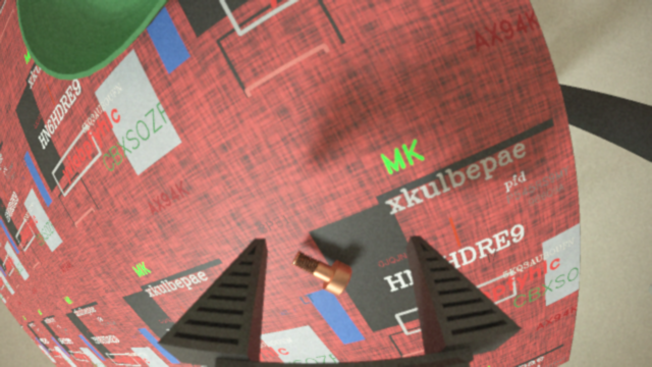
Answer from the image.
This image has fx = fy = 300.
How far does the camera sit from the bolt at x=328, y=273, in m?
0.16 metres from the camera.

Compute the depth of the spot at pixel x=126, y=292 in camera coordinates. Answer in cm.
Around 23 centimetres.

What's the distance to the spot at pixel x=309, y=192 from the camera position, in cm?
Maybe 16 centimetres.

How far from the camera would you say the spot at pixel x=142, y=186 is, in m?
Around 0.18 metres.

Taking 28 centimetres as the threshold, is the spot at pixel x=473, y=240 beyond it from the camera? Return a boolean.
false

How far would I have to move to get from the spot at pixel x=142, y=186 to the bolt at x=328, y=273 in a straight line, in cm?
That's roughly 14 centimetres.

